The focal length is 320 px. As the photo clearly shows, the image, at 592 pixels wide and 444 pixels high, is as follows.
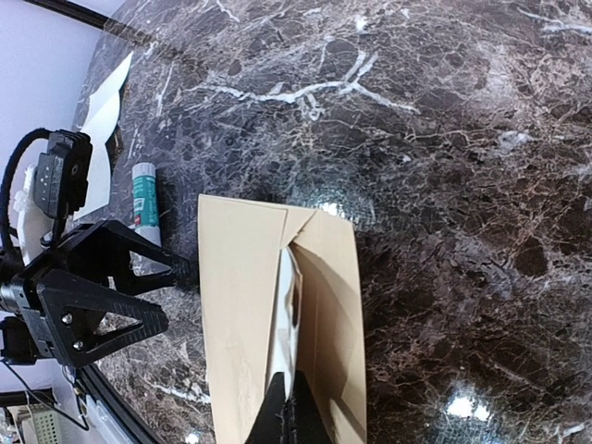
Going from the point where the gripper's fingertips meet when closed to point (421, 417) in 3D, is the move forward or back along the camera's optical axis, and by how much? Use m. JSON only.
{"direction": "forward", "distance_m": 0.036}

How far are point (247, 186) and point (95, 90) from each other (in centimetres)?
52.0

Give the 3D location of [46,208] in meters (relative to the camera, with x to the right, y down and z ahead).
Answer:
(-0.151, -0.009, 0.160)

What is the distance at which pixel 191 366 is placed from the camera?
0.24 m

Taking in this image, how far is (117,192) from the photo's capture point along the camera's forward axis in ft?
1.17

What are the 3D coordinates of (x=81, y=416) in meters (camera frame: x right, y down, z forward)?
(-0.371, 0.350, 0.414)

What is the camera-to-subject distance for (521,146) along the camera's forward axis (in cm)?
11.6

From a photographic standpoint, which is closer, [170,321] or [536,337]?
[536,337]

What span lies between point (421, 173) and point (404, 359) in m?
0.09

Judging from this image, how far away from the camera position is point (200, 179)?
0.25m

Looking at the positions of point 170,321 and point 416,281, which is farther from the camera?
point 170,321

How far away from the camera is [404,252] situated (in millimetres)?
148

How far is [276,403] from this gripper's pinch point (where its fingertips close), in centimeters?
2.2

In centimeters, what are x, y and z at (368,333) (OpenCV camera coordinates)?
(4.2, 5.7, 15.4)

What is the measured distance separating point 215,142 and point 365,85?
0.13 metres

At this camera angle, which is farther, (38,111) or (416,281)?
(38,111)

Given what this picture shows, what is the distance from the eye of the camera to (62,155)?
0.496 ft

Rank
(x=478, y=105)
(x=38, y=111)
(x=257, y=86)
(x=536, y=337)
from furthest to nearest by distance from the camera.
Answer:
(x=38, y=111), (x=257, y=86), (x=478, y=105), (x=536, y=337)

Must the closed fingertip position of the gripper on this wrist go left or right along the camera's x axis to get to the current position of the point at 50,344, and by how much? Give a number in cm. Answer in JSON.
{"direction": "left", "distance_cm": 15.7}

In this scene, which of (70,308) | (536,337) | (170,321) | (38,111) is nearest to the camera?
(536,337)

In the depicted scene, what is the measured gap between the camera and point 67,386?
1.601 feet

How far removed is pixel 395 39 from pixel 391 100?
0.138 feet

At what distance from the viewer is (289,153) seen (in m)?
0.20

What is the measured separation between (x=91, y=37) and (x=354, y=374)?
37.02 inches

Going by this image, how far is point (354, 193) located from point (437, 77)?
0.08 m

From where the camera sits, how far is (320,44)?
0.19 metres

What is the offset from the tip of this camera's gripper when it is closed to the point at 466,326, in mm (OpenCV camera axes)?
(82, -4, 31)
